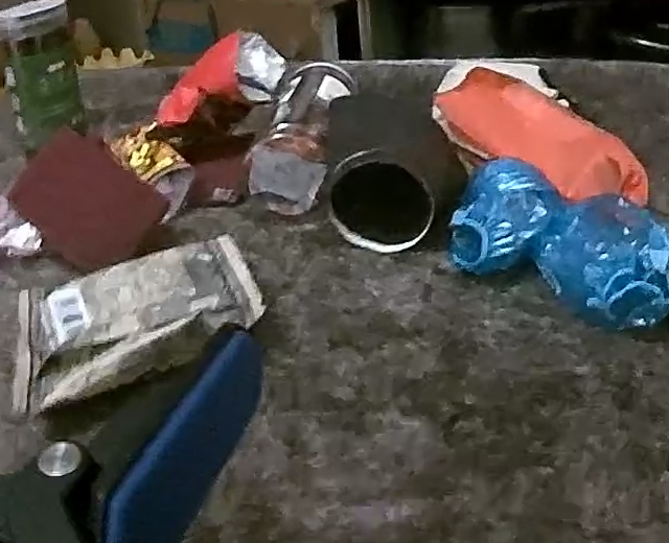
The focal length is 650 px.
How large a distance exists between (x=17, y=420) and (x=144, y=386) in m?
0.06

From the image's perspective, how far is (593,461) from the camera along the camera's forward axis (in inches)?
7.96

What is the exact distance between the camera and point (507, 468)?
0.21 metres

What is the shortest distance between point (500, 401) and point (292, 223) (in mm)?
177

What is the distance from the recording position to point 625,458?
0.656 ft

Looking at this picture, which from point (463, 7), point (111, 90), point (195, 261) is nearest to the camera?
point (195, 261)

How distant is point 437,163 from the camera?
326mm

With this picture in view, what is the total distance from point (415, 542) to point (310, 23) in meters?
0.78

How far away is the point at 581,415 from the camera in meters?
0.22

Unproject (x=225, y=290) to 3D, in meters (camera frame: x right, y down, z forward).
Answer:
(-0.051, 0.010, 0.296)

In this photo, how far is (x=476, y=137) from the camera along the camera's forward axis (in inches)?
14.21

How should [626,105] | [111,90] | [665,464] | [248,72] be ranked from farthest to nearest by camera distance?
[111,90], [626,105], [248,72], [665,464]

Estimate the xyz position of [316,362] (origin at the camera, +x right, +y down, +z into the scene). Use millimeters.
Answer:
(-9, 38, 270)

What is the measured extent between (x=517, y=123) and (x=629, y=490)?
0.24 m

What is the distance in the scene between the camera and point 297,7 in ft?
2.78

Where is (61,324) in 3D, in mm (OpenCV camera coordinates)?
(-134, 31, 295)

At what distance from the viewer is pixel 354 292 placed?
12.12 inches

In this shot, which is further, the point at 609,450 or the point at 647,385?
the point at 647,385

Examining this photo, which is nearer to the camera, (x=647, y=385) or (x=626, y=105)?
(x=647, y=385)

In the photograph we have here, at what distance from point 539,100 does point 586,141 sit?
0.149 ft

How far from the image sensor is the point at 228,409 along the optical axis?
0.360ft

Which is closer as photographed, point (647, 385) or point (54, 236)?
point (647, 385)

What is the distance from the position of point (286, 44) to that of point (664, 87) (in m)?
0.56
